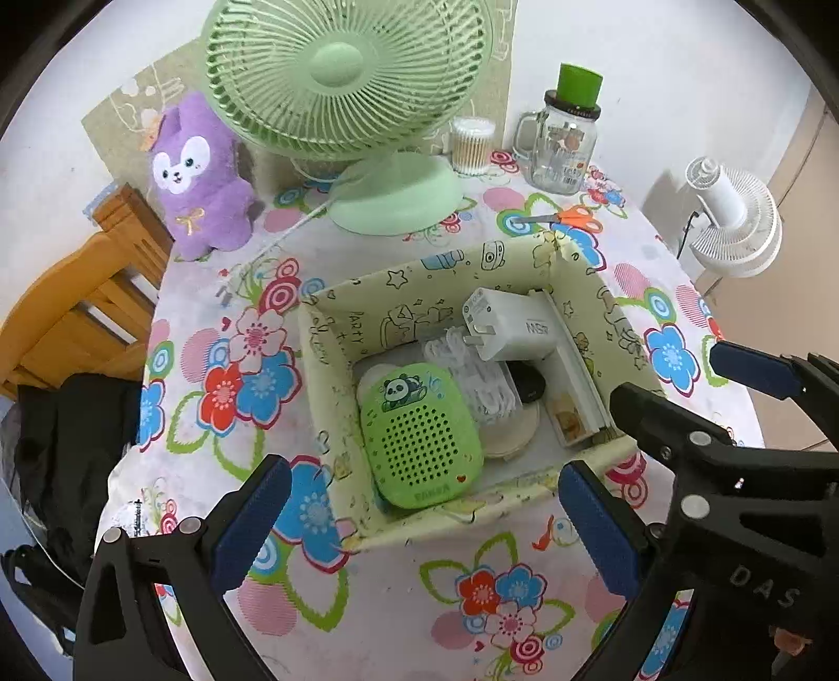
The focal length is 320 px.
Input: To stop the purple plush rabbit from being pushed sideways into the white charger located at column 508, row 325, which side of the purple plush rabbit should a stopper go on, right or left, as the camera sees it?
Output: right
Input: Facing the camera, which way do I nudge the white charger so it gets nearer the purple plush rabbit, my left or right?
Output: right
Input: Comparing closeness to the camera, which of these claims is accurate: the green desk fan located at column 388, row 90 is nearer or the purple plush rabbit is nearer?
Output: the green desk fan is nearer
